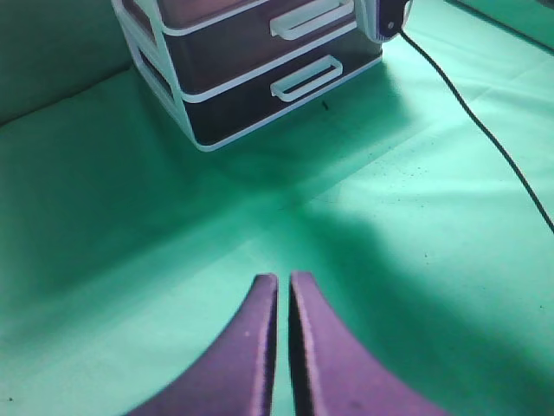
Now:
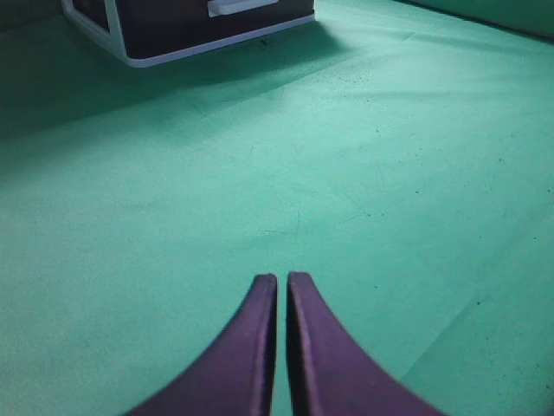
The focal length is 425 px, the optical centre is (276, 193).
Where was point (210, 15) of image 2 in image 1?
[273, 94]
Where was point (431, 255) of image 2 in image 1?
out of view
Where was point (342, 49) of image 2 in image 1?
[406, 118]
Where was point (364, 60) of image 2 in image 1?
[427, 137]
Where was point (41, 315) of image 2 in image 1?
out of view
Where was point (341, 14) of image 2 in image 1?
[412, 49]
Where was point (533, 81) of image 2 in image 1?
out of view
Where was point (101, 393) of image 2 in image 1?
out of view
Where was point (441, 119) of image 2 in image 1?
[494, 239]
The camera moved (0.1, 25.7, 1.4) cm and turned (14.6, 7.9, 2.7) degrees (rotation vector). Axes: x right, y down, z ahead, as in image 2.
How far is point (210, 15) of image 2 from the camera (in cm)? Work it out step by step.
Match in image 1: (273, 94)
Lens distortion: small
Without the rotation = (273, 94) rotated by (-14.6, -7.9, -2.7) degrees = (212, 205)
Parallax in y = 205 − 15 = 190 px
Pixels from centre = 205 − 193 = 12 px
Depth = (focal length × move down − pixels from centre × move ahead) / parallax = (425 × 25.7 − 12 × 1.4) / 190 = (10922.5 − 16.8) / 190 = 10905.7 / 190 = 57.4 cm
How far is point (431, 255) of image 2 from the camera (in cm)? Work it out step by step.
Match in image 1: out of view, so can't triangulate
Depth ≈ 33.3 cm
